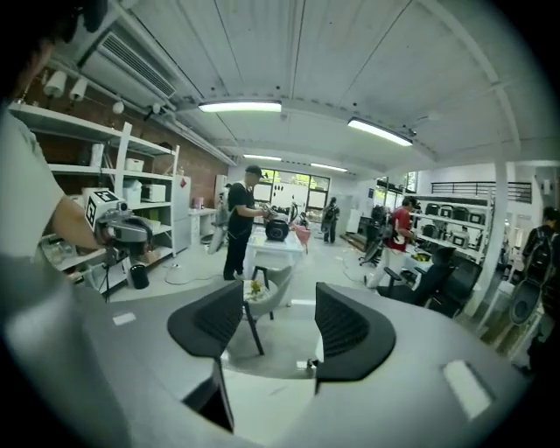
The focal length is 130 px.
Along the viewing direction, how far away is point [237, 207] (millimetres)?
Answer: 1368 millimetres
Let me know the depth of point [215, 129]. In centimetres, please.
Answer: 287.8 centimetres
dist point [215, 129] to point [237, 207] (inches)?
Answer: 115.9 inches
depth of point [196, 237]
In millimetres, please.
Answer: 2884 millimetres
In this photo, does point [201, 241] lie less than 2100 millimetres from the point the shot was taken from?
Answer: no
